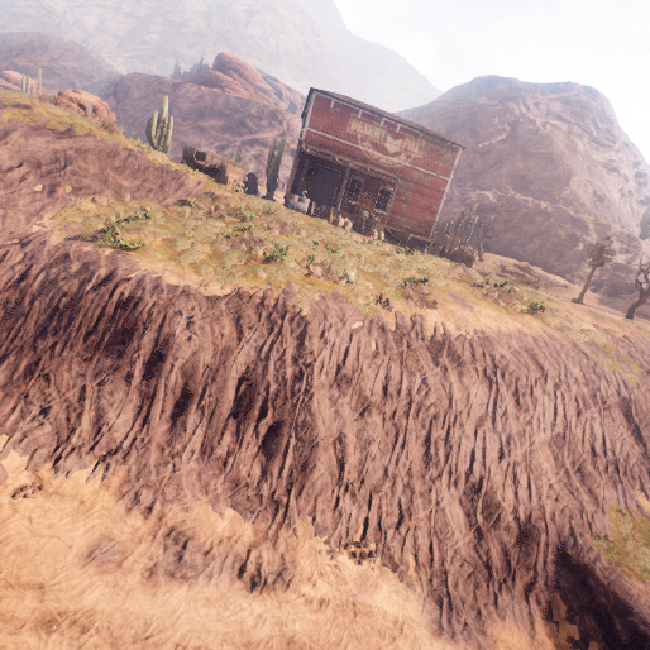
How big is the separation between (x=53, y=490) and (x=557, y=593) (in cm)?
1202

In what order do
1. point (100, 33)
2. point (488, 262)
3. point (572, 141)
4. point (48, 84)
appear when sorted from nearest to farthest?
point (488, 262) → point (572, 141) → point (48, 84) → point (100, 33)

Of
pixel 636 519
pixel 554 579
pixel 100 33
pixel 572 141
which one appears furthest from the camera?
pixel 100 33

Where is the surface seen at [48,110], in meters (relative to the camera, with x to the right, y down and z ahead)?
(-11.14, -8.64, 17.11)

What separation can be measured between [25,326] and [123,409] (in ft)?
12.1

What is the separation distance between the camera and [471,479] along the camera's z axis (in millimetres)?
10675

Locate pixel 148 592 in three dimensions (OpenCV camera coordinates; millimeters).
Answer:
(-3273, 5001, 7537)

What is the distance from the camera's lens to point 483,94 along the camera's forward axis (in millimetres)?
63251

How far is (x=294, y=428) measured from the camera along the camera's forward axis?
35.0ft

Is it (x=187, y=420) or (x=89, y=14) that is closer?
(x=187, y=420)

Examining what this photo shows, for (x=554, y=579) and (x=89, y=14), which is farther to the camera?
(x=89, y=14)

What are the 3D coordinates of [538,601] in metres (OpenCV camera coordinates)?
(5.13, 6.64, 9.32)

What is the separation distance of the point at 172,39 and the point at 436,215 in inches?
3239

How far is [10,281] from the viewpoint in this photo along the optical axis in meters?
12.0

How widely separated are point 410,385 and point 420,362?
2.76ft

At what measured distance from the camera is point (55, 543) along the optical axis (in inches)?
315

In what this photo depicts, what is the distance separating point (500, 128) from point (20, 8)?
89.0 m

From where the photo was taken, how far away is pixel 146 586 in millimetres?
7636

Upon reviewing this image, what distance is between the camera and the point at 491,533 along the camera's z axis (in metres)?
10.2

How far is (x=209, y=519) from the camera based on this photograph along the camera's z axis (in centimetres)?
942

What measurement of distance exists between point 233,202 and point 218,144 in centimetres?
3776

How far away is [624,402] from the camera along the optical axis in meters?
12.8
